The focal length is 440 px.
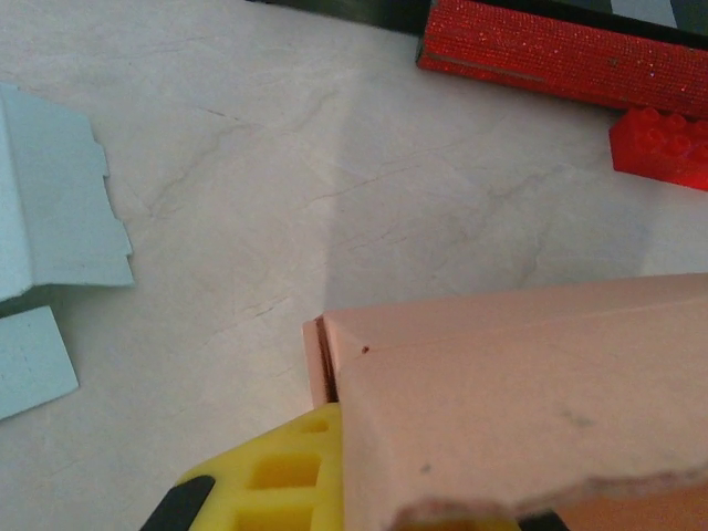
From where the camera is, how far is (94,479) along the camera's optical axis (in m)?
0.16

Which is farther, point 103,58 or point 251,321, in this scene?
point 103,58

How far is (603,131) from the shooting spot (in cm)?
26.5

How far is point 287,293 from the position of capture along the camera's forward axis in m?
0.20

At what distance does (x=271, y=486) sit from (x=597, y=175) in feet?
0.83

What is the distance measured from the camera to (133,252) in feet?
0.63

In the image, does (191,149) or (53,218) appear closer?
(53,218)

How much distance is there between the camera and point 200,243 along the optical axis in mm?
199

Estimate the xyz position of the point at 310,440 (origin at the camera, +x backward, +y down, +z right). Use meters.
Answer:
(-0.074, 0.030, -0.006)

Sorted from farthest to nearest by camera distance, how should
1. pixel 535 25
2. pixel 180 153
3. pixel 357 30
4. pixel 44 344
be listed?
pixel 357 30
pixel 535 25
pixel 180 153
pixel 44 344

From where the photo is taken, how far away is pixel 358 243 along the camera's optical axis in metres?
0.21

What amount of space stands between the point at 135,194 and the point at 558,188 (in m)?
0.22

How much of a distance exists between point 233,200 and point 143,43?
0.12 meters

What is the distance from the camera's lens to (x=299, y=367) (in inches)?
7.16

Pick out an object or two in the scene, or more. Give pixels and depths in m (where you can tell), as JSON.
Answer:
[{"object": "red toy brick", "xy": [664, 149], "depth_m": 0.239}, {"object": "box", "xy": [520, 387]}]

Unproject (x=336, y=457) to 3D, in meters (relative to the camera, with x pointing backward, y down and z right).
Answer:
(-0.068, 0.030, -0.002)

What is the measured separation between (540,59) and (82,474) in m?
0.29

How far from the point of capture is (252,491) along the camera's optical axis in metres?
0.06
